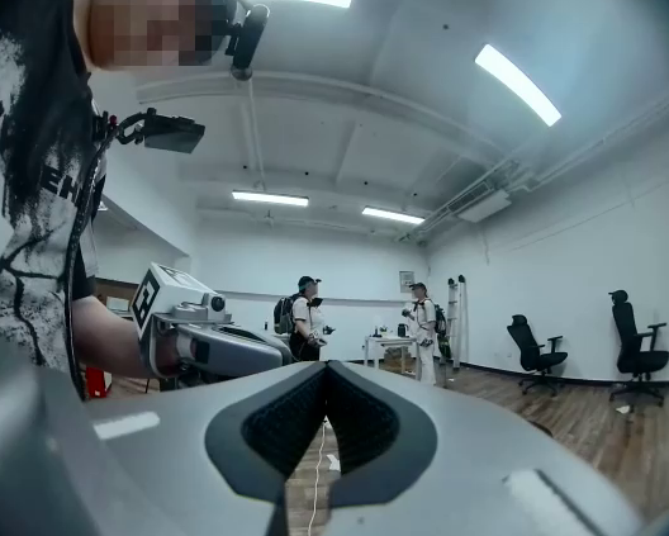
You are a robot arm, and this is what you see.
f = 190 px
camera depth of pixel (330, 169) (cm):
295
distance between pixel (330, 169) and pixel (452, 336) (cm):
392
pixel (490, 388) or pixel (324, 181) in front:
pixel (490, 388)
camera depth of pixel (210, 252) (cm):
354
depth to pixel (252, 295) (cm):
358
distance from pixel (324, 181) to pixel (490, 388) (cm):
416
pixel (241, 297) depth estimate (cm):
352
